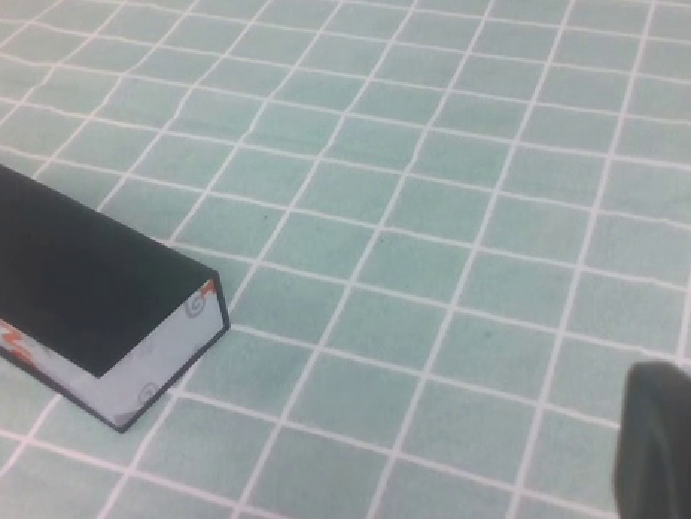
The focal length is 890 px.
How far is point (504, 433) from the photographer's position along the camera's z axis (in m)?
0.35

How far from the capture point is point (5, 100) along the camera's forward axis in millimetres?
558

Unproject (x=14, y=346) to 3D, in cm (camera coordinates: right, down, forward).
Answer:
(-14.0, 3.7, 38.0)

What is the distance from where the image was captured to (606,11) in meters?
0.58

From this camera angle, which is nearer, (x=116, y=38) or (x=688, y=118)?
(x=688, y=118)

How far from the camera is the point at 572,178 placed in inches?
18.26

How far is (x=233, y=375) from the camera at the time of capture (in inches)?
15.13

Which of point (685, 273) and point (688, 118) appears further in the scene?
point (688, 118)

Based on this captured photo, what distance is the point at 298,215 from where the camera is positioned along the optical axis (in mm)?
457

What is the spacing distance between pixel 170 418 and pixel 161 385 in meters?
0.01

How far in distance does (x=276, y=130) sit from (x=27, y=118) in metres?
0.15

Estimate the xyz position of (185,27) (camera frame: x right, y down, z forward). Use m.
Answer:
(-0.109, -0.157, 0.609)

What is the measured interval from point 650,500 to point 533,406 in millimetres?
264

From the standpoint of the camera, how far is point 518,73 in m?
0.54

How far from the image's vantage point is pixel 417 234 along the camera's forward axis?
1.447ft

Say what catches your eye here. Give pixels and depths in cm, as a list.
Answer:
- case (40, 272): 38.5 cm

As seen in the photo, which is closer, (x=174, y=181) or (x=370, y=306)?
(x=370, y=306)

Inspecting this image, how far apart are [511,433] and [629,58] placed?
11.22 inches
